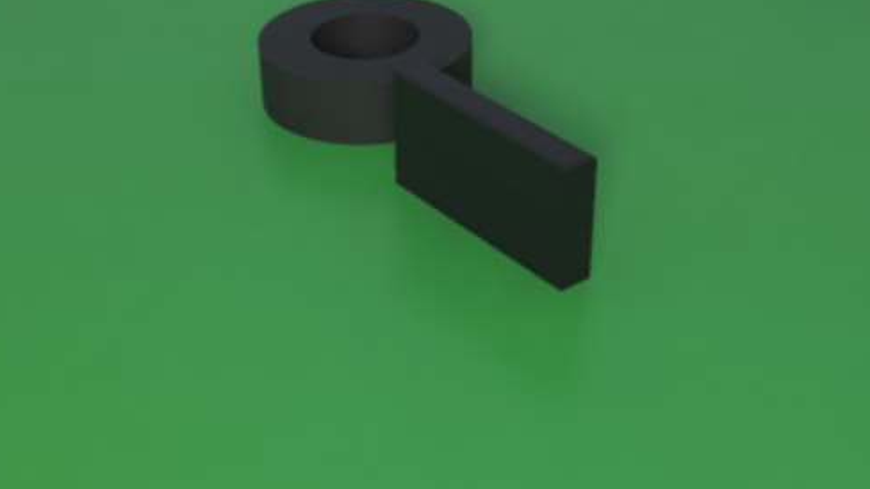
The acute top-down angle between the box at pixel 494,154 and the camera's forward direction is 37 degrees.
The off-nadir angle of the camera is 57 degrees.
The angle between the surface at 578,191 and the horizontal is 90 degrees.
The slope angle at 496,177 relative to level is 90 degrees.
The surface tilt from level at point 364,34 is 90 degrees.
